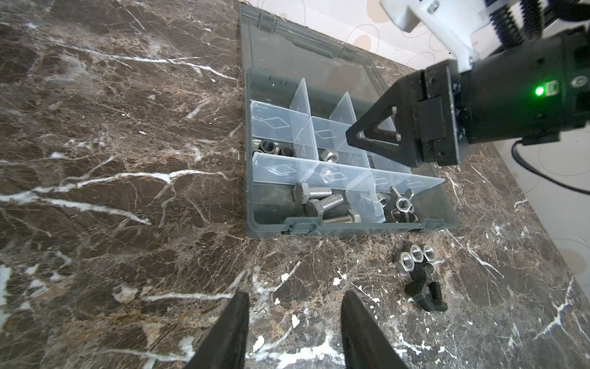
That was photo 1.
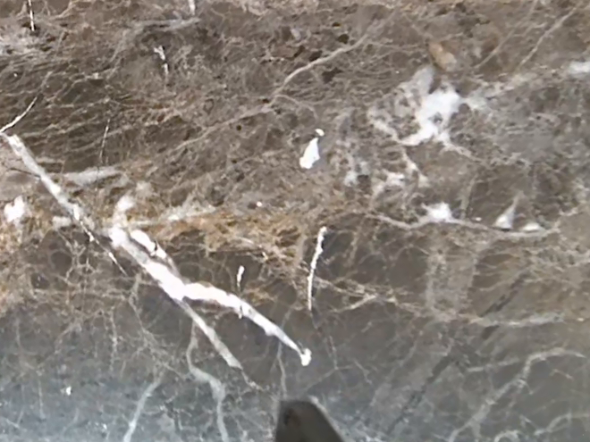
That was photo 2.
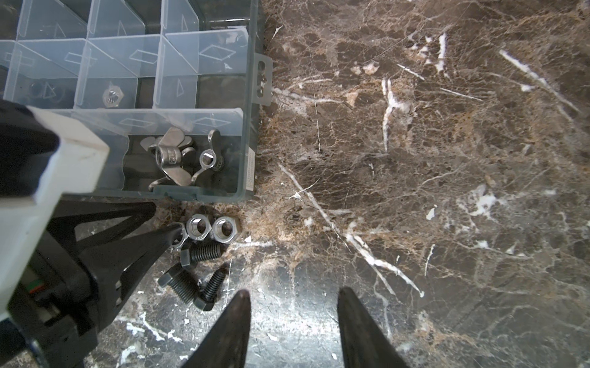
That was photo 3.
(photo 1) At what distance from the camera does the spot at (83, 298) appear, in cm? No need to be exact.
16 centimeters.
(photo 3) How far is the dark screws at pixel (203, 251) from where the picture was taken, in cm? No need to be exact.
19 centimeters.
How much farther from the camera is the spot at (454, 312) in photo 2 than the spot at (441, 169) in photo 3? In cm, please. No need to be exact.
5 centimeters.
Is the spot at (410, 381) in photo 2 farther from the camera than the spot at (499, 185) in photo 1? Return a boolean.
False
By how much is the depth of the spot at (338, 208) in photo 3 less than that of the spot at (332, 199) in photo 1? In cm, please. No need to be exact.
7 centimeters.
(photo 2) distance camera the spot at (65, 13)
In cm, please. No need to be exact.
22 centimeters.
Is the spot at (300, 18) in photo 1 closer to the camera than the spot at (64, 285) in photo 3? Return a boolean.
False
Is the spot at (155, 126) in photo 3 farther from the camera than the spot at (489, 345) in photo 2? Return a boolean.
False
